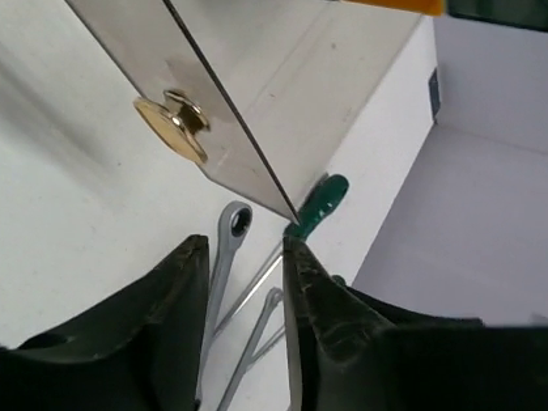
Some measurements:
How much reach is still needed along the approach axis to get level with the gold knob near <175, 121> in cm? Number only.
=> 6.7
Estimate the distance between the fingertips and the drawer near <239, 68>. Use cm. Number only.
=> 28.7
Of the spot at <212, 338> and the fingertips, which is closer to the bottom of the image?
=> the spot at <212, 338>
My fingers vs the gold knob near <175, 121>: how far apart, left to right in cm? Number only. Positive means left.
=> 3.0
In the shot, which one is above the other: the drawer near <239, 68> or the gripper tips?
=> the drawer near <239, 68>
